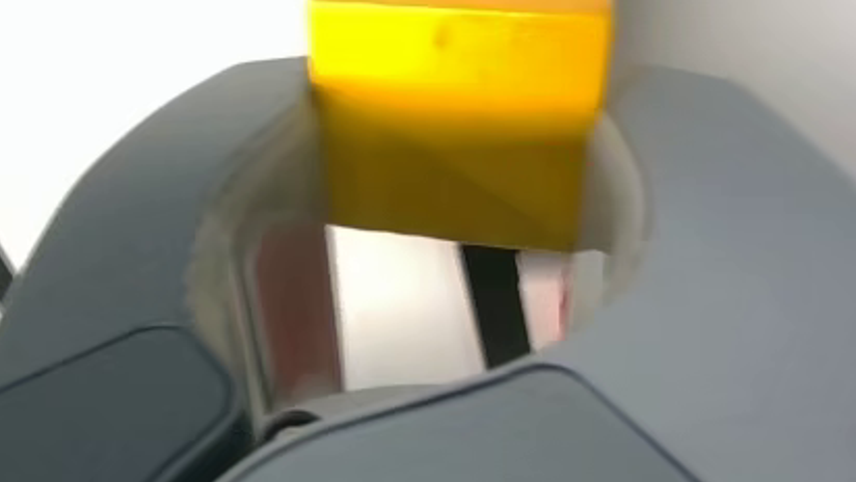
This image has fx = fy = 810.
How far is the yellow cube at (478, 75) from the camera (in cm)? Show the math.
Actual size ≈ 3.8 cm
Opposite edges: (310, 75), (605, 75)
Size in pixels = 605 − 310 = 295 px
Depth = focal length × actual size ÷ size in pixels = 810 × 3.8 ÷ 295 = 10.4 cm
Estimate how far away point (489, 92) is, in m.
0.104
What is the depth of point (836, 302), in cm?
6.7
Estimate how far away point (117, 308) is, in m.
0.078
